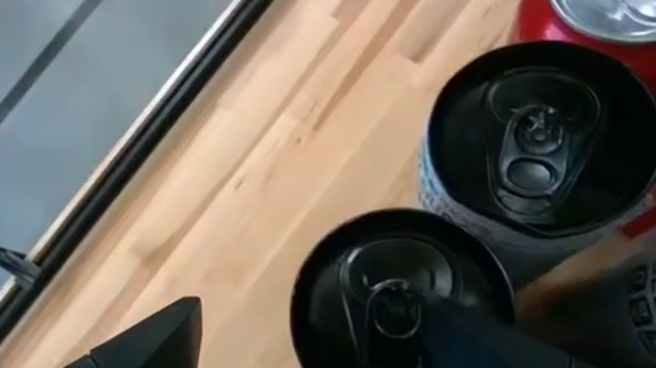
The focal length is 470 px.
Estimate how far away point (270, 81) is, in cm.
49.4
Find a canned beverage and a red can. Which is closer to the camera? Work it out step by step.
Canned beverage: pixel (543, 145), depth ~ 11.6 cm
Red can: pixel (598, 10), depth ~ 15.6 cm
Compare the depths: 11.6 < 15.6
Closer: canned beverage
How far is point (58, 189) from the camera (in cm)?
161.4
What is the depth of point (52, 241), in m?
0.495
